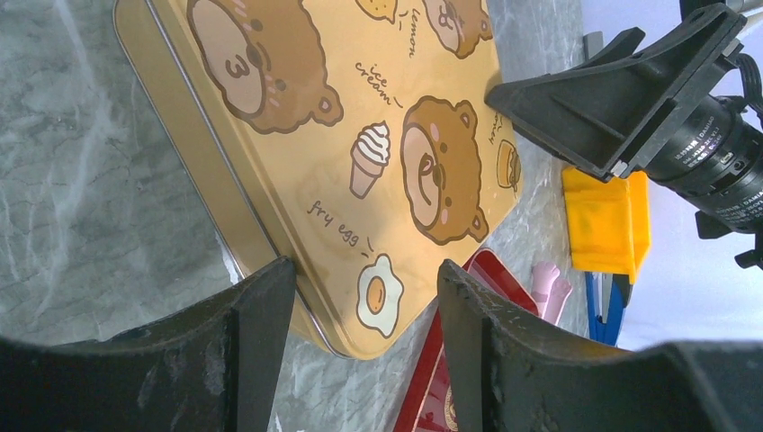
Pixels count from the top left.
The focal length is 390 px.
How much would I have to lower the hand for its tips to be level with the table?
8.1 centimeters
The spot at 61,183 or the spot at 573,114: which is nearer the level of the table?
the spot at 61,183
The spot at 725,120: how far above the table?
17.5 centimeters
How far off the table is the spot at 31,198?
0.0 centimeters
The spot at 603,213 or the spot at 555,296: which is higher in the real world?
the spot at 603,213
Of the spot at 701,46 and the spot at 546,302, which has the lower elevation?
the spot at 546,302
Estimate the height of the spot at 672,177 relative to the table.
14.9 centimeters
